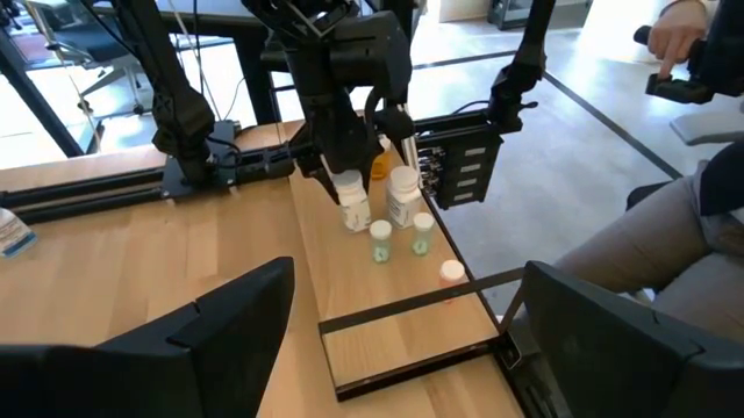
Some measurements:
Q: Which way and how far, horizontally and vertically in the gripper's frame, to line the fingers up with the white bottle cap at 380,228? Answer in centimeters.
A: left by 0.5 / down by 12.4
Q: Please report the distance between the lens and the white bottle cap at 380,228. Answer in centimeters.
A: 47.2
